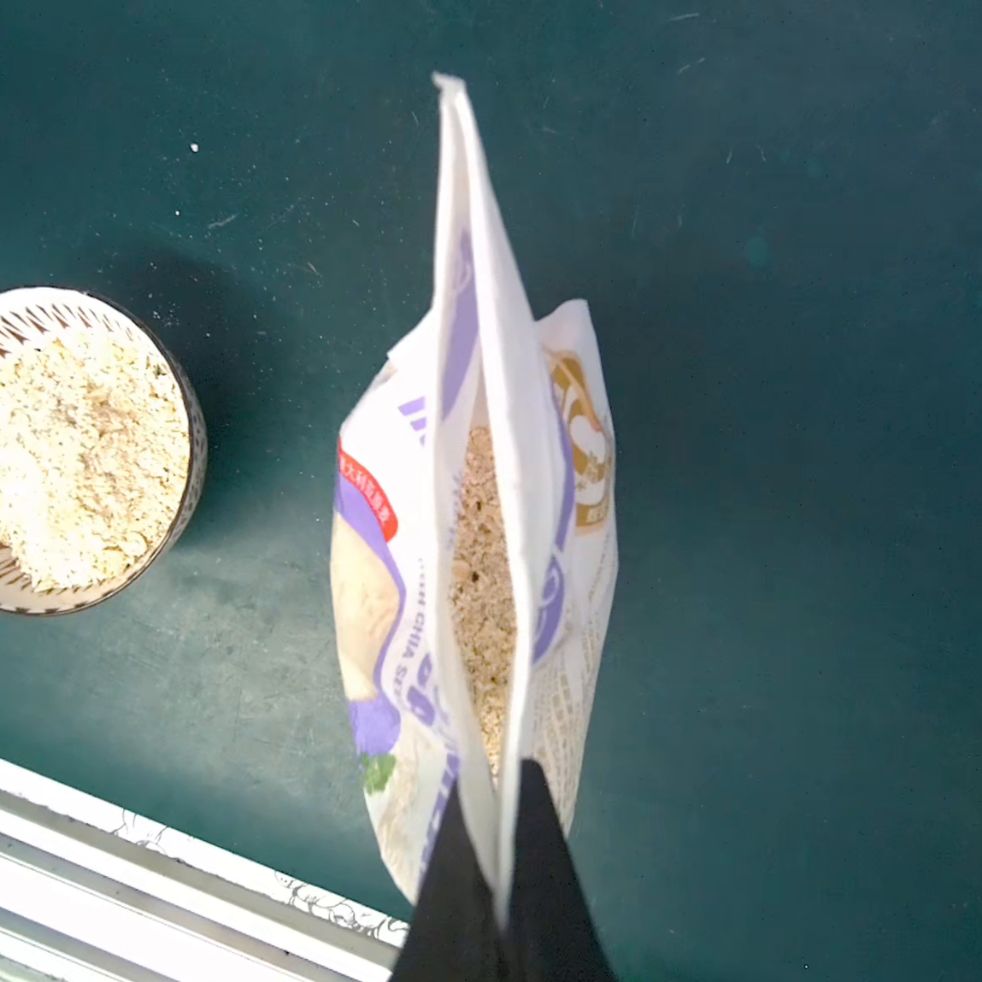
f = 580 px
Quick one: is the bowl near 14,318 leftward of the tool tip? Yes
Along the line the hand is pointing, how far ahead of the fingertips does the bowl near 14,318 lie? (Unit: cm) 16.3
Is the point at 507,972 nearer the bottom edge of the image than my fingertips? Yes
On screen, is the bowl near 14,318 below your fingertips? No
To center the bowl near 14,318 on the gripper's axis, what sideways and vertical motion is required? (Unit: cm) 18.1 left, then 4.3 up
